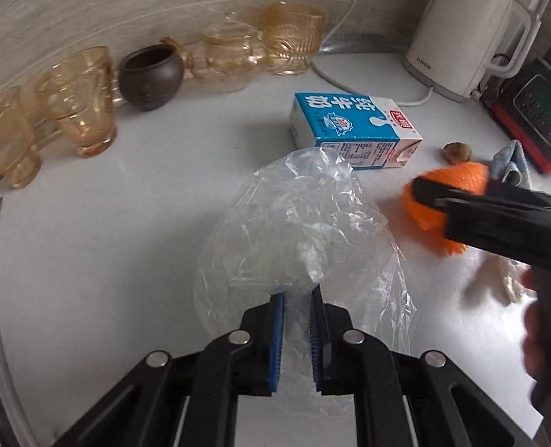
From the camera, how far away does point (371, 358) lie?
63 mm

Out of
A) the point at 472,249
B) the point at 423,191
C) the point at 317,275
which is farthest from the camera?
the point at 472,249

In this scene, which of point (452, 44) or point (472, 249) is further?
point (452, 44)

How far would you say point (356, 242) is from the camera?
113 millimetres

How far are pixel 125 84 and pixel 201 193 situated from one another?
0.476ft

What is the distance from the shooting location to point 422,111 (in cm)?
30.5

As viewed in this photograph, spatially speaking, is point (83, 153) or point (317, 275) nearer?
point (317, 275)

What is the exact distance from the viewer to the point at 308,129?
0.623 ft

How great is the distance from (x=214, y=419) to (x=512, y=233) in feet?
0.465

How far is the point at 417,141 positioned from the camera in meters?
0.202

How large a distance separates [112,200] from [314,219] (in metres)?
0.166

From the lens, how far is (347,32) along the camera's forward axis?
354 mm

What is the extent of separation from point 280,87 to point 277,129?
0.273 feet

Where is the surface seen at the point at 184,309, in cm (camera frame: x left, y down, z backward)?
(5.7, 5.3, -15.0)

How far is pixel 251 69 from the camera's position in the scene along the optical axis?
254 mm

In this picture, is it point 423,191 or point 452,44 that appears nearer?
point 423,191

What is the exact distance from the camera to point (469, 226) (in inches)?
4.22

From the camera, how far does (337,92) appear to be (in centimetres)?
29.1

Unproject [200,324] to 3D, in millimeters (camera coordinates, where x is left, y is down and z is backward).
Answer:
(46, 61, -146)

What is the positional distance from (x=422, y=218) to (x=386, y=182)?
0.209 ft

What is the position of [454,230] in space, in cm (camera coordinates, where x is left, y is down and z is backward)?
(-9.4, 0.3, -11.5)

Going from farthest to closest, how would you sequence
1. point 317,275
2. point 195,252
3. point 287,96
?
point 287,96 → point 195,252 → point 317,275

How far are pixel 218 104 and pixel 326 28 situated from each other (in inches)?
9.65
